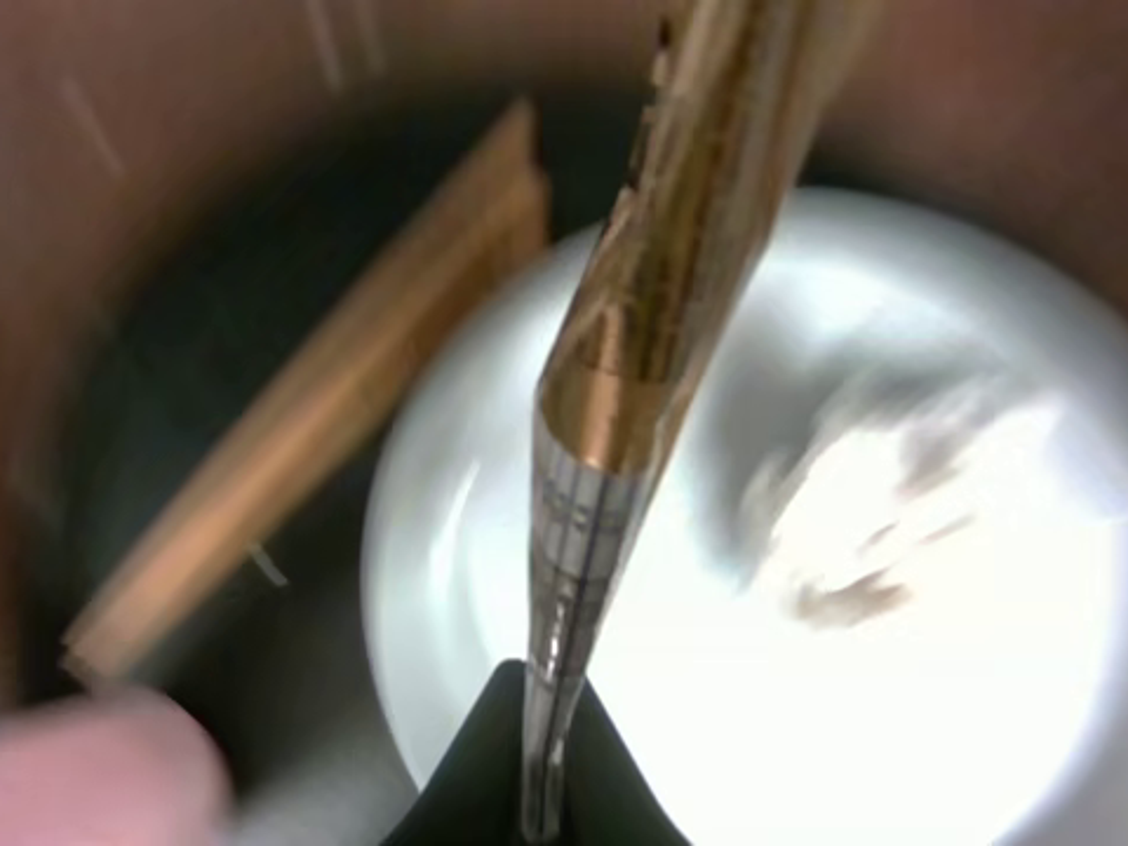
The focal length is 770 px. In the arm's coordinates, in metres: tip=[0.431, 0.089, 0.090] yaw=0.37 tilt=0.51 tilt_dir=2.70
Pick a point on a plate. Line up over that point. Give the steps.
Plate: pixel (1056, 715)
Where the gripper would land: (673, 548)
Offset right in the image ≈ 0.078 m
Offset up in the image ≈ -0.027 m
Image right, in the arm's axes = (cos(yaw), sin(yaw)) = (cos(0.37), sin(0.37)) = (0.932, 0.362)
Image up, in the arm's axes = (-sin(yaw), cos(yaw)) = (-0.362, 0.932)
Move = offset right · image right + offset up · image up = 0.078 · (0.932, 0.362) + (-0.027) · (-0.362, 0.932) = (0.082, 0.003) m
Goal = tip + move = (0.431, 0.089) + (0.082, 0.003) = (0.513, 0.092) m
Length of the move = √(0.082² + 0.003²) = 0.082 m
Lined up before the move (within 0.02 m)? 0.082 ≥ 0.02, so no
